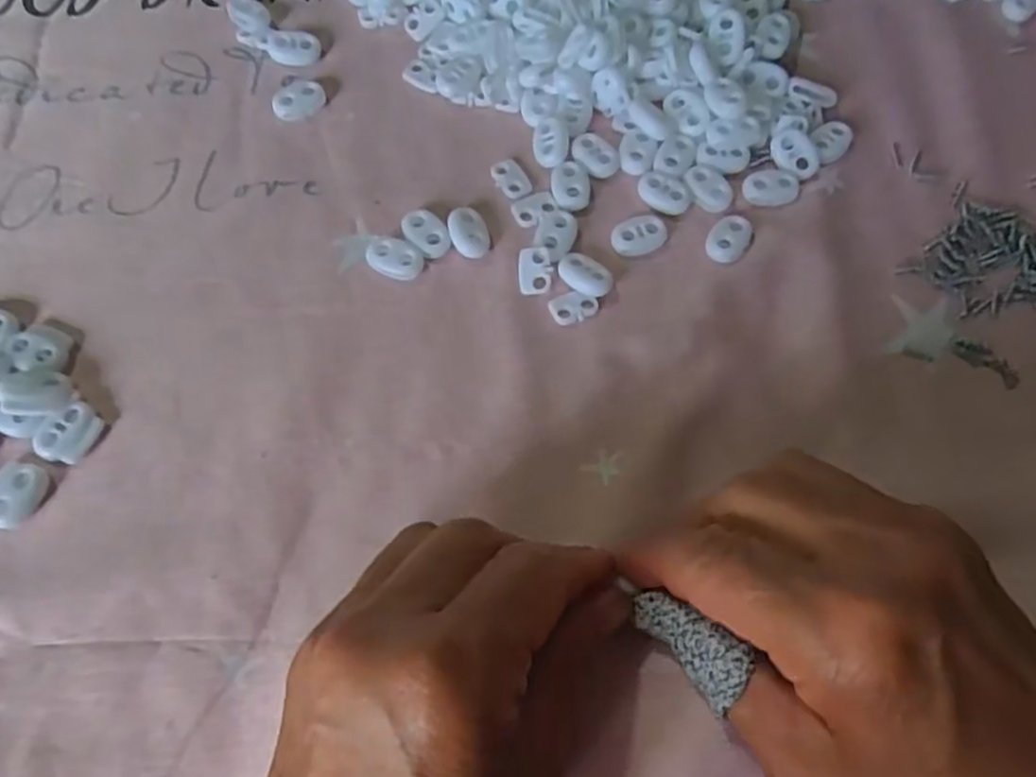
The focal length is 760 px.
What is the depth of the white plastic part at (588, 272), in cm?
29.3
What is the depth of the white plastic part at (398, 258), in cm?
29.4
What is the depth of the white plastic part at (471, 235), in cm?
29.8
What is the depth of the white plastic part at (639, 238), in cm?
30.1
